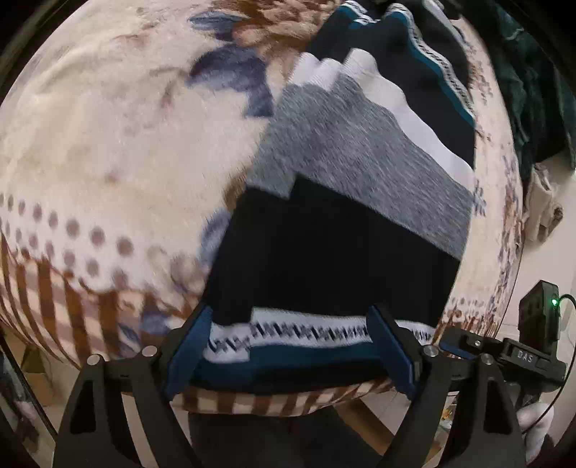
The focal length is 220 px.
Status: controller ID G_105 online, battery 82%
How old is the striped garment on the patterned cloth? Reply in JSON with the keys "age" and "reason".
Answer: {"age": null, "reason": "The garment's age can't be told from a photo."}
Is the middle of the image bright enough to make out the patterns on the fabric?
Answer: Yes, the light is good enough for the patterns on the fabric to show clearly.
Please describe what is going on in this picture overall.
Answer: A dark knitted-looking garment with grey, white and teal bands is lying on a cream cloth with a floral and checked pattern. Two dark gripper fingers reach in from the bottom of the view. Another black robotic device with a cable is visible at the right edge.
So how far is pixel <220, 111> from pixel <111, 290> (centimeters)? Just the number.
Answer: 12.7
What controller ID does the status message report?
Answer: G_105
how far is it pixel <366, 151> to the floral blanket at pixel <119, 151>
Measure in centimeters. Just the number.
Answer: 15.9
